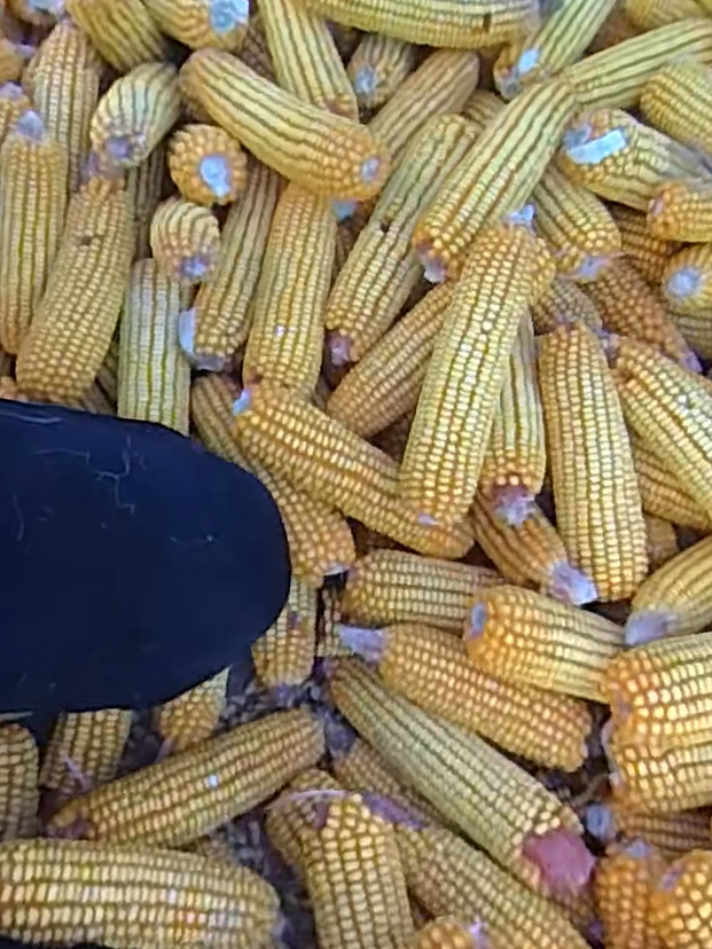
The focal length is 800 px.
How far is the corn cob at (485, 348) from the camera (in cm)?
53.2
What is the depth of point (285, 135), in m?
0.586
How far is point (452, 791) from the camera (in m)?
0.488
